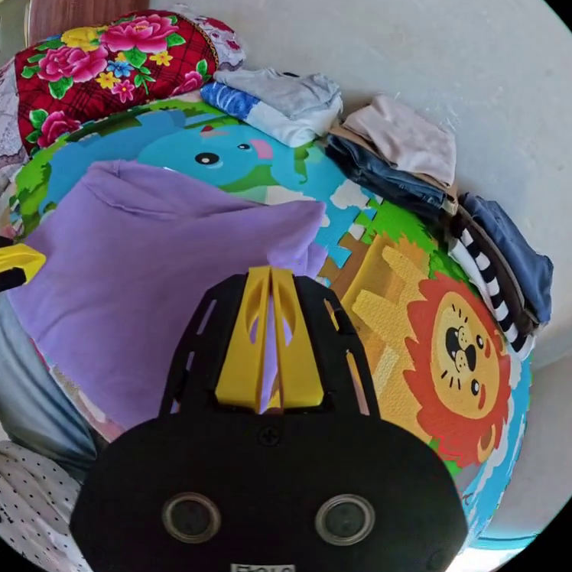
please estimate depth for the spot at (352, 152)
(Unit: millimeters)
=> Looks like 457 millimeters.
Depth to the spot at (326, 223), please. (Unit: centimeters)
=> 38.3 centimeters, roughly.
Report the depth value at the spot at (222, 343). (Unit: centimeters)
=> About 7.5 centimeters from the camera.
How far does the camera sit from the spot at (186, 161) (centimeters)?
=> It's roughly 36.6 centimeters from the lens.
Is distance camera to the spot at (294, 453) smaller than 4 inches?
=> Yes
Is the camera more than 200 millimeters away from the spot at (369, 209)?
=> Yes
